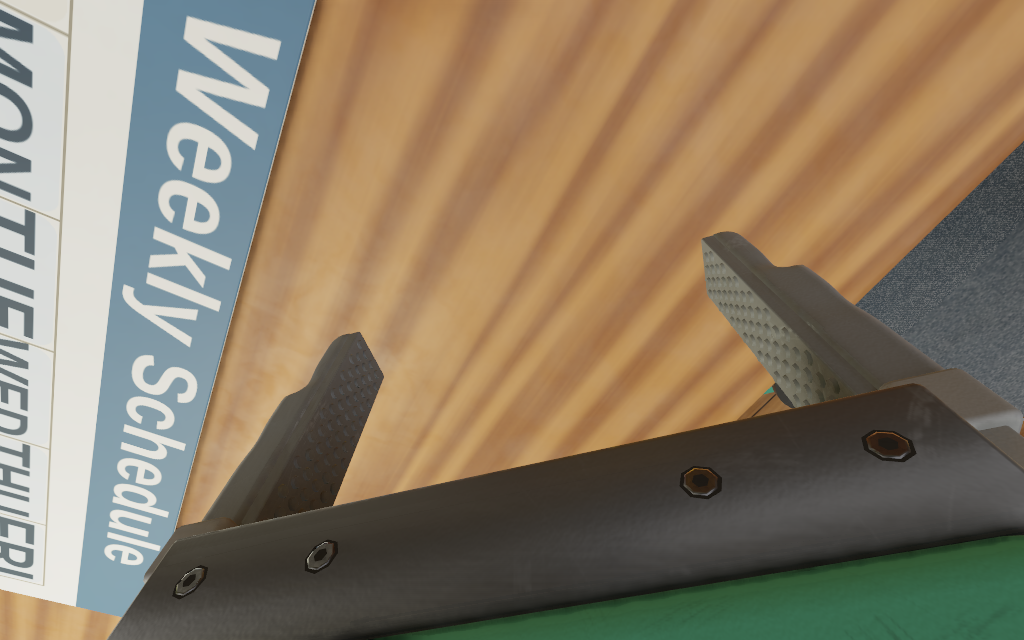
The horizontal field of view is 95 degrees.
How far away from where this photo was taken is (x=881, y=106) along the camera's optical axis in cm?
31.1

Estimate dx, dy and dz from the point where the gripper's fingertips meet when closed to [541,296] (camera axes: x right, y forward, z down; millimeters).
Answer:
(18, 229, -17)

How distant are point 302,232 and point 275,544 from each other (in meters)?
0.327

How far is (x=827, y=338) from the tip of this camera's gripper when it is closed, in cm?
8.4

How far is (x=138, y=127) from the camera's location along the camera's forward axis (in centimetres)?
30.6

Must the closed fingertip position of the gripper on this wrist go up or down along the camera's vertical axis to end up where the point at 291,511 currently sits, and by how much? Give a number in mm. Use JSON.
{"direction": "down", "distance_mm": 45}

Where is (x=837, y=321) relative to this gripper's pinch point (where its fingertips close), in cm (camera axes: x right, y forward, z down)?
(5.7, -6.2, 0.3)

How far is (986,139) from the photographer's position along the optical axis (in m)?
0.322

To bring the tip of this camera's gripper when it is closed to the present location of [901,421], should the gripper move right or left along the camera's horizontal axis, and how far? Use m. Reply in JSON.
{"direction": "right", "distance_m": 0.040}

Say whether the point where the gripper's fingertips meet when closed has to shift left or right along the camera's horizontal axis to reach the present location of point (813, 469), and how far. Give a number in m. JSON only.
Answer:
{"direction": "right", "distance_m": 0.029}

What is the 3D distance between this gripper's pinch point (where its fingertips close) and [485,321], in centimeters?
24.3

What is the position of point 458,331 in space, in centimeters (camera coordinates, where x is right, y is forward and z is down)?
(-4.5, 39.9, 1.0)

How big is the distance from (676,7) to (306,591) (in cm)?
33.9

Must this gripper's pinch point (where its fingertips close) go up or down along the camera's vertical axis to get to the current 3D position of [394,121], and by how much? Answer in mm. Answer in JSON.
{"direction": "up", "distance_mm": 131}

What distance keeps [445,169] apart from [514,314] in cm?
12.8

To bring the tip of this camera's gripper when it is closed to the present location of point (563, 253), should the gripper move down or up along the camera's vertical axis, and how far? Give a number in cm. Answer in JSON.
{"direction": "up", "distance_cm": 4.9}

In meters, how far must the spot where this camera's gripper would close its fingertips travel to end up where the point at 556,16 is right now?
0.226

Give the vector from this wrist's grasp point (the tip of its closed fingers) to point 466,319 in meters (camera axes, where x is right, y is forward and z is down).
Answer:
(-0.044, 0.240, 0.002)

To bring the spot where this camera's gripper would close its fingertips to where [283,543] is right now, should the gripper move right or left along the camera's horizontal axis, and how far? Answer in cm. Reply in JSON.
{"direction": "left", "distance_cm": 3.8}

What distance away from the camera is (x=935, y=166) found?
13.01 inches
